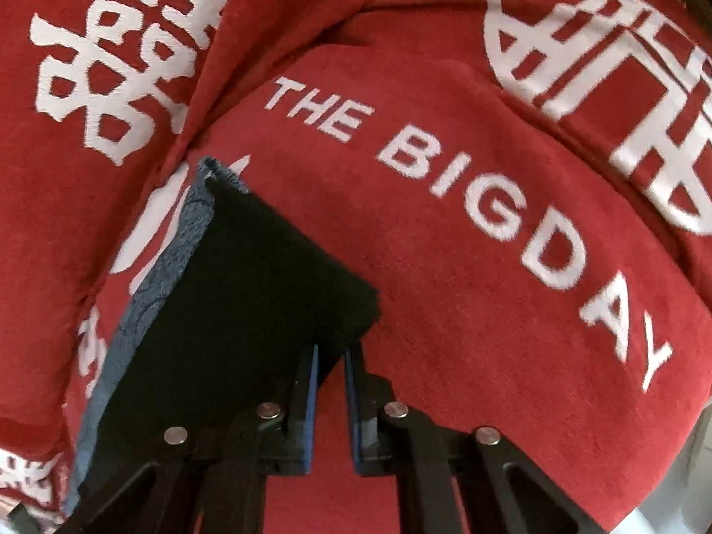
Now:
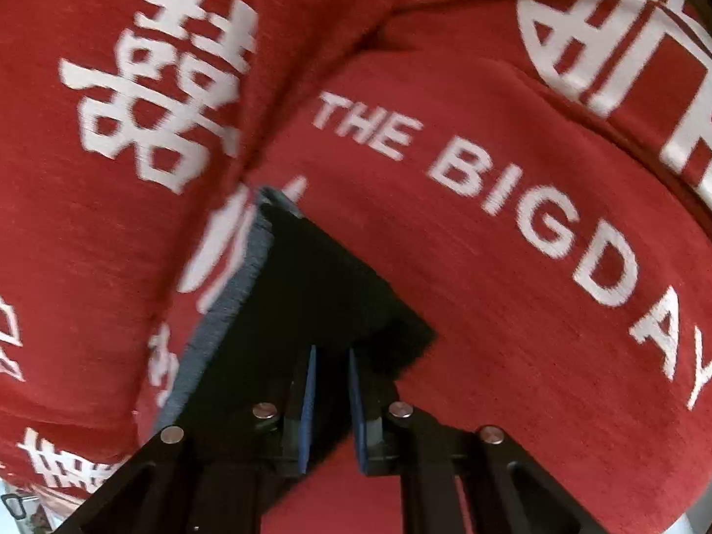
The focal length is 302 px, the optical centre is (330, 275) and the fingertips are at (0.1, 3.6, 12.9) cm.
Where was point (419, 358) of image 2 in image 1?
[363, 339]
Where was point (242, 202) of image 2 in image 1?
[182, 181]
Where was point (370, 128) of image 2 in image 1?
[321, 111]
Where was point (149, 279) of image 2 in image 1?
[83, 256]
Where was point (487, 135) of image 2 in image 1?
[440, 125]
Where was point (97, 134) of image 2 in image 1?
[51, 94]
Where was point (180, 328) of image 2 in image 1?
[110, 312]
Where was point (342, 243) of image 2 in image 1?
[290, 221]
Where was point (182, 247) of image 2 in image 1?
[118, 224]
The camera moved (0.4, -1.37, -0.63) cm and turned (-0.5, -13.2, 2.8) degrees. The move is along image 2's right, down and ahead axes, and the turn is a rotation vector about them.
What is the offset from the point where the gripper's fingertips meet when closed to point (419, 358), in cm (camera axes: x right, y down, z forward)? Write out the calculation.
In image 1: (363, 339)
Lens distortion: too large to triangulate
Depth ≈ 13.9 cm
Right of the camera ≈ 4.3 cm
Down from the camera ≈ 4.0 cm
From the fingertips = (right, down, depth) - fingertips = (4.3, 4.0, 13.9) - (0.1, 3.6, 12.9) = (4.2, 0.4, 1.0) cm
Would closing now pinch that exact spot? maybe
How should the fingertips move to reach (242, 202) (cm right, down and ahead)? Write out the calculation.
In image 1: (182, 181)
Lens distortion: too large to triangulate
Depth ≈ 26.6 cm
Right of the camera ≈ -8.2 cm
Down from the camera ≈ -6.7 cm
From the fingertips = (right, down, depth) - fingertips = (-8.2, -6.7, 26.6) - (0.1, 3.6, 12.9) = (-8.3, -10.3, 13.7) cm
Would closing now pinch that exact spot? no
